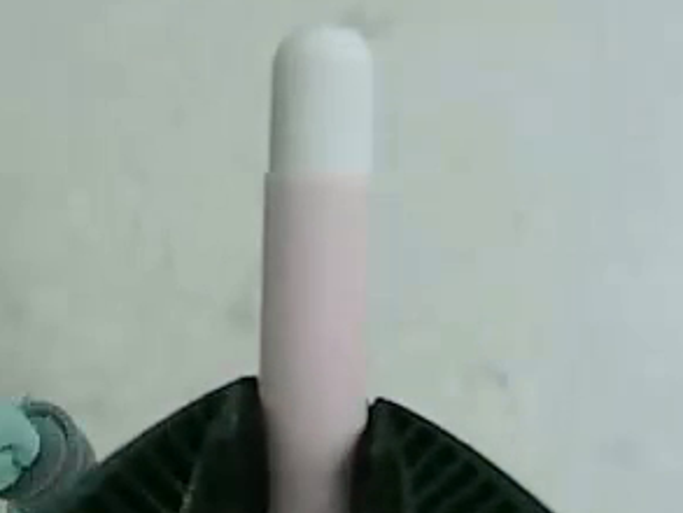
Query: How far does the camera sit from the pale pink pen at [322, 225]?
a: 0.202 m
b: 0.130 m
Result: b
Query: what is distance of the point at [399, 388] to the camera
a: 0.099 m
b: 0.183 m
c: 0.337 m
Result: c
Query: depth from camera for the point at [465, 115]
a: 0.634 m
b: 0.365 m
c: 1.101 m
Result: b
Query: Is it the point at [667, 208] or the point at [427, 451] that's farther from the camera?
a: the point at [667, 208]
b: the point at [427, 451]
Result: a
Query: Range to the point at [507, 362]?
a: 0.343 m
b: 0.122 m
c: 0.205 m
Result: a
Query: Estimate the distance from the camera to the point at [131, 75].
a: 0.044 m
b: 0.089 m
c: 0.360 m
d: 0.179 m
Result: c
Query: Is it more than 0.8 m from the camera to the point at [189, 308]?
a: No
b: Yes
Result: a
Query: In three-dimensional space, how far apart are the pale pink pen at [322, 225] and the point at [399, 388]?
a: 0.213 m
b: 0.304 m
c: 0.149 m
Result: a
